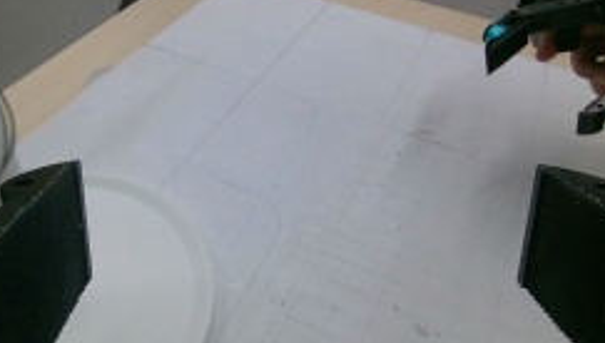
From the camera, how far is the spot at pixel (464, 219)? Give it in cm. Answer in JSON.
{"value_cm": 42.4}
Tell me how much more distant the spot at pixel (63, 11) is than the spot at pixel (556, 83). Give it in cm. Answer in JSON.
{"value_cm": 129.2}
What's the distance between the spot at pixel (466, 88) and the spot at pixel (476, 108)? Give it in cm. Answer in JSON.
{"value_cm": 3.4}
Which is the more faraway one, the spot at pixel (307, 334) or the spot at pixel (548, 73)? Answer in JSON.
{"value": "spot at pixel (548, 73)"}
Quick one: depth of the spot at pixel (466, 88)? Give it in cm. Answer in JSON.
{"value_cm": 55.8}
From the camera, how far is the spot at pixel (476, 108)? Give it in cm. Answer in JSON.
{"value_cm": 53.3}
Using depth, how far is the spot at pixel (548, 73) from the spot at pixel (464, 219)? Give it in cm. Answer in JSON.
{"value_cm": 26.3}
Straight-line distance, the spot at pixel (307, 334) to the spot at pixel (63, 11)? Give it in cm. Answer in JSON.
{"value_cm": 190.1}
